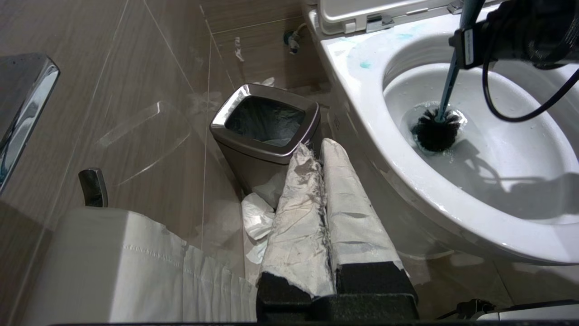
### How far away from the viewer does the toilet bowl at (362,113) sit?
0.470 metres

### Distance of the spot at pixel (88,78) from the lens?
0.301 metres

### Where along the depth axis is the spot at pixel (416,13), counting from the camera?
0.553 metres

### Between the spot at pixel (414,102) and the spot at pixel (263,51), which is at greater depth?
the spot at pixel (263,51)

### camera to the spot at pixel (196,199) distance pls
0.503 metres

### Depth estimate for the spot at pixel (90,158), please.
0.278 metres

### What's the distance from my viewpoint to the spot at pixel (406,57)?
0.546 metres

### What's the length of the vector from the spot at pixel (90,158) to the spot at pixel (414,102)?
0.539 metres

